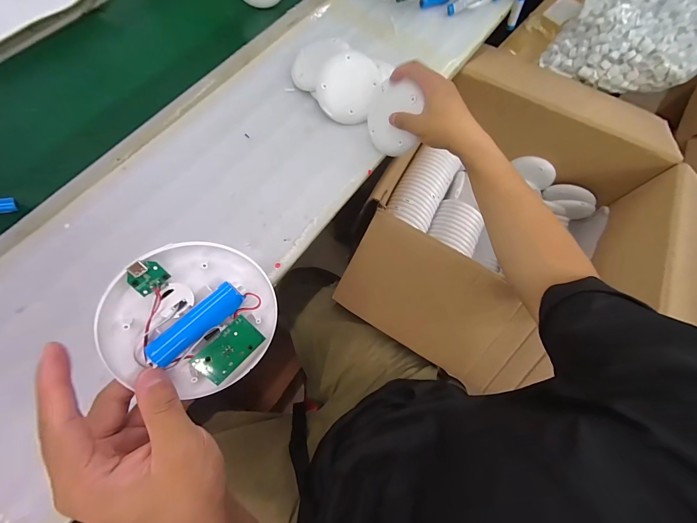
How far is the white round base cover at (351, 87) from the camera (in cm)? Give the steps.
Edges: (360, 52), (331, 119)
Physical span ≈ 12.0 cm
Span in the image = √((360 − 331)² + (119 − 52)²) = 73 px
Focal length ≈ 290 px
Depth = focal length × physical span ÷ span in the image = 290 × 12.0 ÷ 73 = 47.7 cm
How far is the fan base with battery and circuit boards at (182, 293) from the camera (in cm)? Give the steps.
Edges: (94, 319), (277, 319)
Physical span ≈ 12.8 cm
Span in the image = 277 − 94 = 183 px
Depth = focal length × physical span ÷ span in the image = 290 × 12.8 ÷ 183 = 20.3 cm
